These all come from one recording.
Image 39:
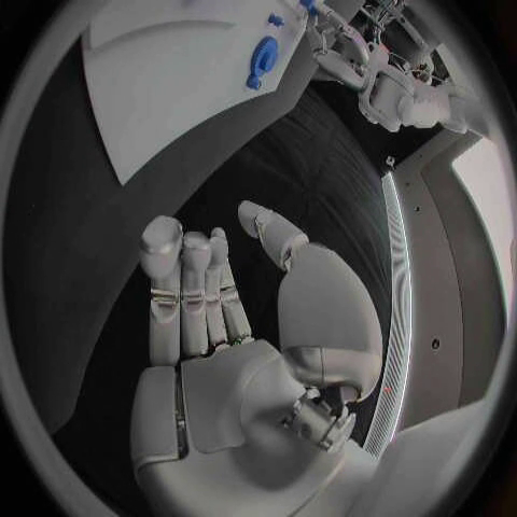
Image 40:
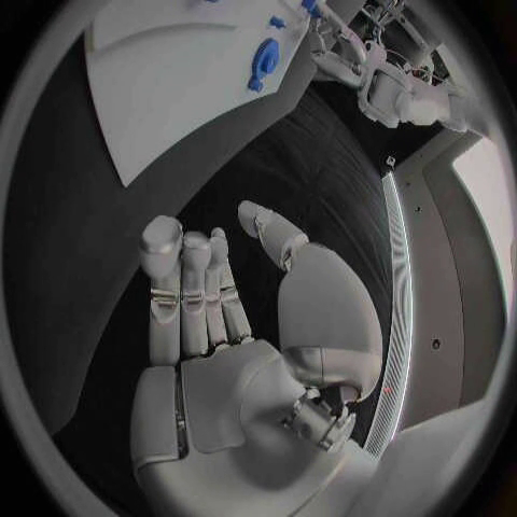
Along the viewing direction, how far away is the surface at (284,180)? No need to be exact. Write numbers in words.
ninety-two centimetres
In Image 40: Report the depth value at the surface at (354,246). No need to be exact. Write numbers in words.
one hundred three centimetres
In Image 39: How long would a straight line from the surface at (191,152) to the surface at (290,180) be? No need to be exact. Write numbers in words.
eighty-six centimetres
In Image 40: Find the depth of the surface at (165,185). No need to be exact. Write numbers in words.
twenty centimetres
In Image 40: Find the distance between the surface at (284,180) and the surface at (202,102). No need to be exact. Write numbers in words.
eighty-six centimetres
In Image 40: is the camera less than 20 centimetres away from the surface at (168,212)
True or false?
false
